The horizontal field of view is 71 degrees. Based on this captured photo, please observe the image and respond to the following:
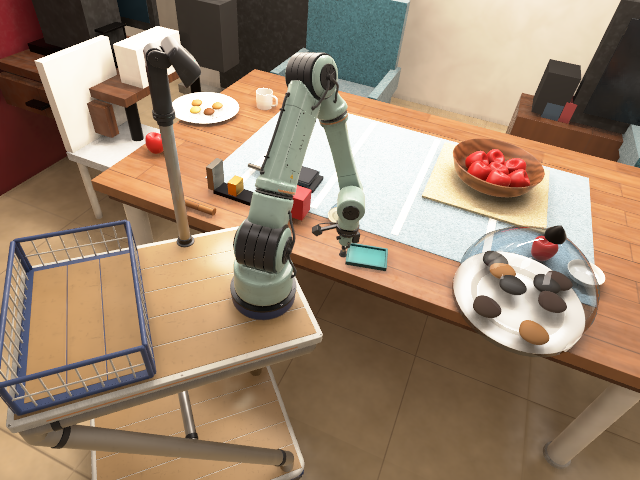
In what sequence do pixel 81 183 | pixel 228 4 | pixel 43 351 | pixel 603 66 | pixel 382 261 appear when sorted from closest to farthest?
1. pixel 43 351
2. pixel 382 261
3. pixel 228 4
4. pixel 603 66
5. pixel 81 183

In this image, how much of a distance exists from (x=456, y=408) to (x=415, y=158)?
1.194 m

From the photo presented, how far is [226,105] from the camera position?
95.49 inches

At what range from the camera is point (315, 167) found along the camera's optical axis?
205.4cm

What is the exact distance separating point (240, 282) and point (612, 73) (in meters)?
2.801

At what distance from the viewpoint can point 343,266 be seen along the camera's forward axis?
5.280 ft

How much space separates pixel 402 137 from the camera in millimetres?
2325

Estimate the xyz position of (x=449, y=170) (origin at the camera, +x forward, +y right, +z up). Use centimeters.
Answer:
(209.5, 61.0, 32.8)

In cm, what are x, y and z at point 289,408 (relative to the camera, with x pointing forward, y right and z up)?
(198.2, -13.6, -75.2)

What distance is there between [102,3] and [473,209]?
2347 millimetres

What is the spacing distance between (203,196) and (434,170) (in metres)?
1.058

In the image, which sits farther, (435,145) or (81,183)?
(81,183)

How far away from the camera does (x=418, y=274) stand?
1610mm

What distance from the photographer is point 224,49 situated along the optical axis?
2633 mm

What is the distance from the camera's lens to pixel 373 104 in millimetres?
2599

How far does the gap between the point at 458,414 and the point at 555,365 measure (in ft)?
2.080

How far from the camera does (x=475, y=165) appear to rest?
194.4 centimetres

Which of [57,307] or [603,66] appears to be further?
[603,66]

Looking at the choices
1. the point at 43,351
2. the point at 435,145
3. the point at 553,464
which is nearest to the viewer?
the point at 43,351

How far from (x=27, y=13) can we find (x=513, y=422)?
3.482m

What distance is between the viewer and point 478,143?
211.9 centimetres

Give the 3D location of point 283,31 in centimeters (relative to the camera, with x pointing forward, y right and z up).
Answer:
(336.0, -27.6, 157.7)

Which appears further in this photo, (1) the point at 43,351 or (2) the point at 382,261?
(2) the point at 382,261
